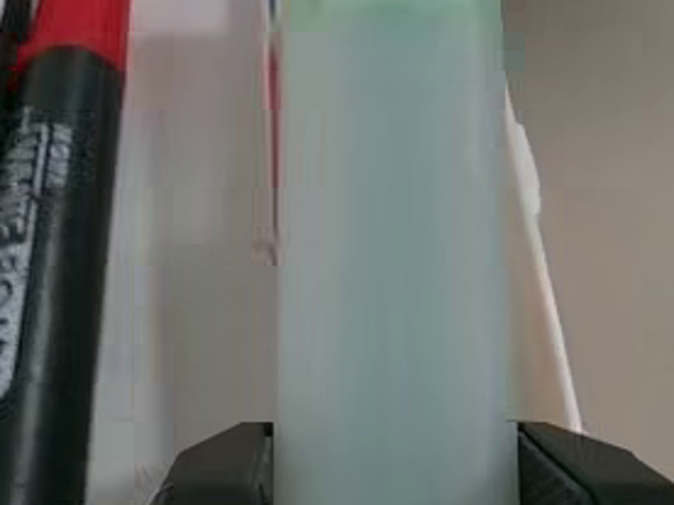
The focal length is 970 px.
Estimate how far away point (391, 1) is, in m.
0.100
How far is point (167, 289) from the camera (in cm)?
15.2
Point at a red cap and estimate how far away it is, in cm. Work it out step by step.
Pixel: (81, 6)
Edges: (37, 7), (128, 11)
Span in the image = √((128 - 37)² + (11 - 7)²) = 91 px
Real span ≈ 1.5 cm
Depth = focal length · real span / span in the image = 970 · 1.5 / 91 = 16.0 cm
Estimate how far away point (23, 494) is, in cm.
11.5
